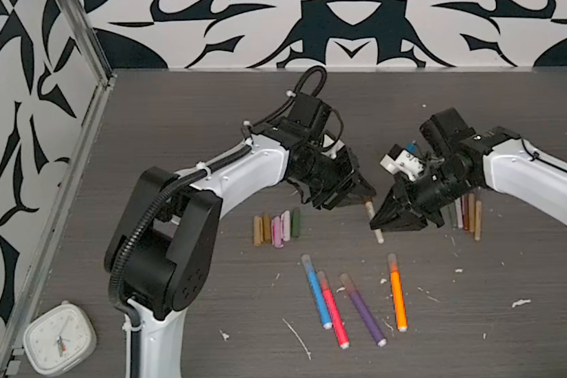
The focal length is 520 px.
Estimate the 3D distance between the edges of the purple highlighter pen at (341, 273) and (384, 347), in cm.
13.6
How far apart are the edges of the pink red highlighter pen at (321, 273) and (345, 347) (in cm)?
12.4
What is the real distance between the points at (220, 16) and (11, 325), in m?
0.712
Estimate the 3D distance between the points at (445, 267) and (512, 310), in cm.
12.7
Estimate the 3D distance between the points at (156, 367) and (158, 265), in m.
0.157
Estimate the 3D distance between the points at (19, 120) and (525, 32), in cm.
106.3
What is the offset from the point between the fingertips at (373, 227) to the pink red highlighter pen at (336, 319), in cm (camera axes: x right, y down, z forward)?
-6.1, 15.1, 0.1
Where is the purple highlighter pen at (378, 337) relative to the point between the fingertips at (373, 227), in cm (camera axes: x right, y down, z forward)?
0.7, 17.6, -1.4
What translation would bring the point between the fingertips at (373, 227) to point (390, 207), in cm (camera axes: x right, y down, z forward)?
2.6, -3.5, -1.1
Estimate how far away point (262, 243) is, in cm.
95.2
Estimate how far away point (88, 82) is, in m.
1.258
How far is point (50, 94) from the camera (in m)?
1.063
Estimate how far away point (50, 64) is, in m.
1.061
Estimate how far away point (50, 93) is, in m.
1.064
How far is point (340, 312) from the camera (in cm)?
87.3
